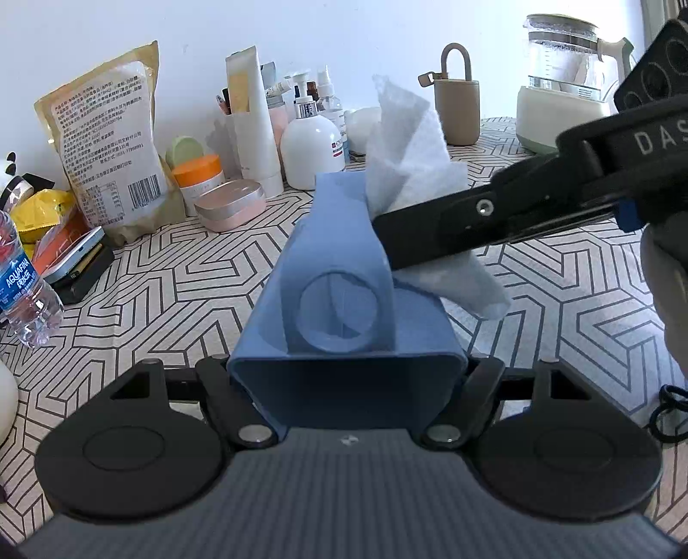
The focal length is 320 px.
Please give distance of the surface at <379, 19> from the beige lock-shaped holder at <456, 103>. 22.4 cm
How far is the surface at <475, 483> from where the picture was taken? 4.5 cm
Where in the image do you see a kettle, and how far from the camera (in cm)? <559, 81>, 32.7 cm
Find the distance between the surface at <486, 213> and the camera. 8.7 cm
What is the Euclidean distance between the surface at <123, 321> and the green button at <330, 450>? This image doesn't seem to have a green button in it.
